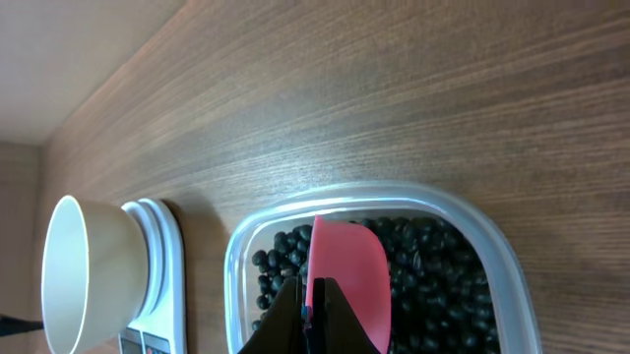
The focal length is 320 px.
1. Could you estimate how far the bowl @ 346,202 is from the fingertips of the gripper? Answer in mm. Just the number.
63
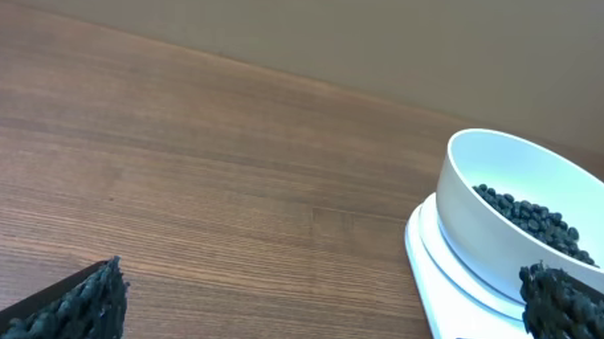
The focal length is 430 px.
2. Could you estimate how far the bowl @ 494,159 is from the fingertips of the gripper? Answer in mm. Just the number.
337
